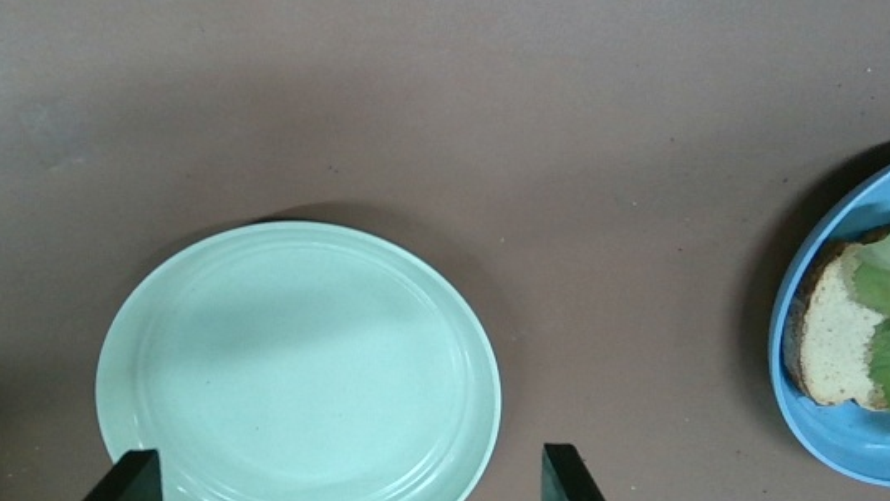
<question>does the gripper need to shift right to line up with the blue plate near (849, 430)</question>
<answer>Yes</answer>
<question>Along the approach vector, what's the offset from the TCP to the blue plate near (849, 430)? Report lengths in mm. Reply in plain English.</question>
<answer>Only counting the approach direction, the blue plate near (849, 430) is forward of the fingertip plane by 185 mm.</answer>
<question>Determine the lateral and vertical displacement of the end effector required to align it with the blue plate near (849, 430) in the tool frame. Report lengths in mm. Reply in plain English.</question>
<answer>Aligning the claw with the blue plate near (849, 430) in the gripper frame takes 262 mm to the right and 72 mm down.</answer>
